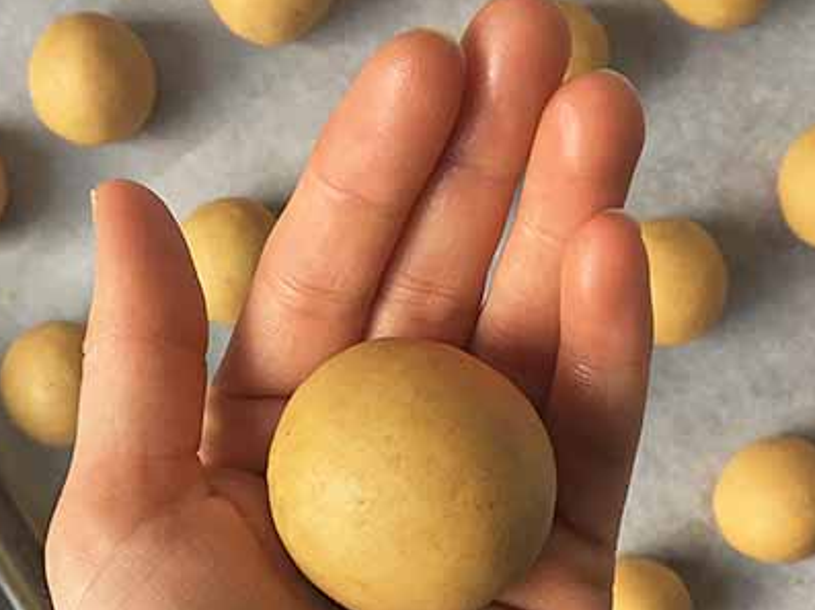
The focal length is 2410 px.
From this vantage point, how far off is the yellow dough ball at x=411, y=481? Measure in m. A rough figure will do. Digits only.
0.33
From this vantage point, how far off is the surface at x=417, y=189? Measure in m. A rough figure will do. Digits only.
0.35
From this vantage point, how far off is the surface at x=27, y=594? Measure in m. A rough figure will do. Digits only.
0.43
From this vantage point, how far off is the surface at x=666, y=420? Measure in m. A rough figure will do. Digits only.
0.44
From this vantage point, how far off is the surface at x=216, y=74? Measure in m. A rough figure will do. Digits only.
0.44
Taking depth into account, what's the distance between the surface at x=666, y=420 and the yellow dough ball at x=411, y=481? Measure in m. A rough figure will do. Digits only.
0.12
